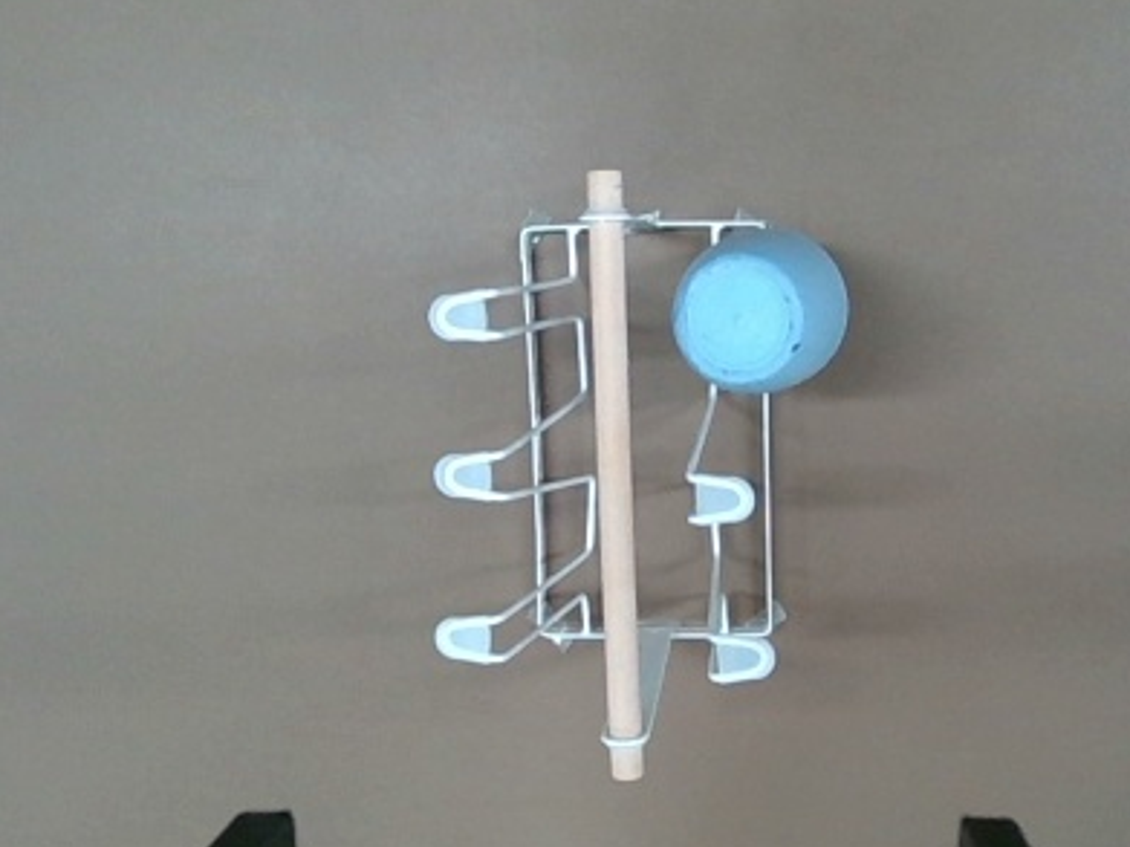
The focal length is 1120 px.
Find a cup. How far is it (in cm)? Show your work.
Position in the image: (761, 313)
Endpoints: (760, 232), (760, 394)
Apparent span = 394 - 232 = 162 px
Physical span: about 6.7 cm
Distance = focal length * physical span / apparent span = 1120 * 6.7 / 162 = 46.3 cm
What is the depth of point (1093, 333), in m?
0.60
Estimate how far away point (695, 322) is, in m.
0.45
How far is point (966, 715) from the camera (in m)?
0.64
